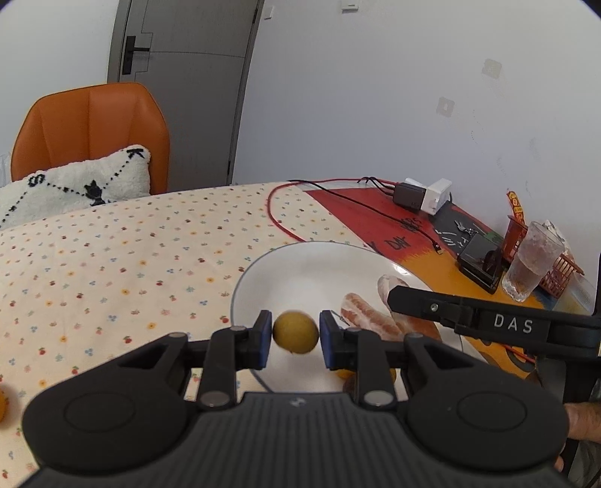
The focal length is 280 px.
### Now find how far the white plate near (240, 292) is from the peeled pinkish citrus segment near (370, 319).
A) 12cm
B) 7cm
A

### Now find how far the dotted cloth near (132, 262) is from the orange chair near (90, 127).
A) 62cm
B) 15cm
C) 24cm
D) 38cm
A

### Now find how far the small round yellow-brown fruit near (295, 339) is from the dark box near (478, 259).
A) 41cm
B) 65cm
A

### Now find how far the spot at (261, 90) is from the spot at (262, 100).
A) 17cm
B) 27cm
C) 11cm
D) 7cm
D

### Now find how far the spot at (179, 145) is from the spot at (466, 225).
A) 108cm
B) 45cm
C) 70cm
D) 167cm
D

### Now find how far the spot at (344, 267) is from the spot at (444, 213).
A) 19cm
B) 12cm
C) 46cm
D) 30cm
C

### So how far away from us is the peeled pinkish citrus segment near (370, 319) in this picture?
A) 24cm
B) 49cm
A

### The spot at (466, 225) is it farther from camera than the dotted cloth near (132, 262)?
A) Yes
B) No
A

